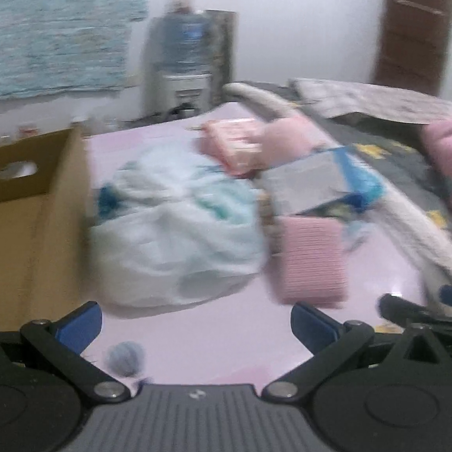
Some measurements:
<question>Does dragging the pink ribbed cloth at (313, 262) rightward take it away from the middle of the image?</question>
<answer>Yes.</answer>
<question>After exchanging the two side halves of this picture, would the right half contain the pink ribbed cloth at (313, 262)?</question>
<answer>No.</answer>
